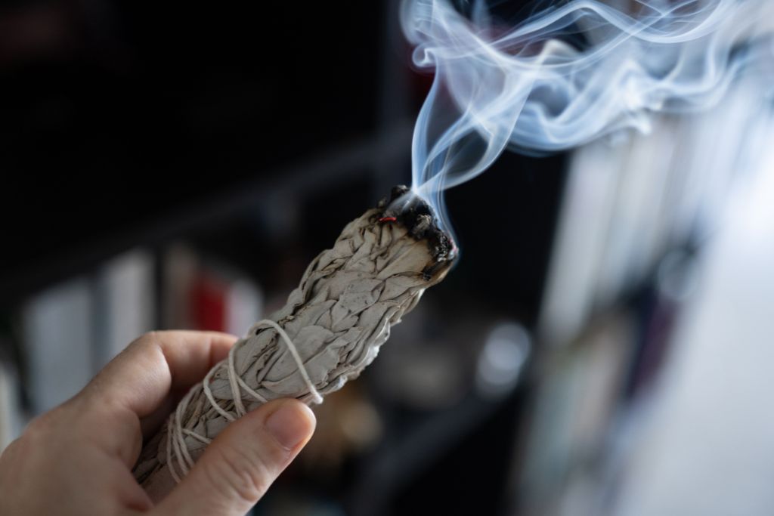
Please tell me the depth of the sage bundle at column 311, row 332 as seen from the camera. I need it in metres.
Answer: 0.286 m
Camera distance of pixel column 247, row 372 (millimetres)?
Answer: 293 mm
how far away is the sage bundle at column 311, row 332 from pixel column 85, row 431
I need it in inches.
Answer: 2.4 in
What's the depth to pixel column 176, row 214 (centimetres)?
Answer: 40.7 cm
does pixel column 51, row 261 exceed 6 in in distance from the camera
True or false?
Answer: True
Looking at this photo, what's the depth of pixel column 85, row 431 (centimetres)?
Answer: 28.2 cm
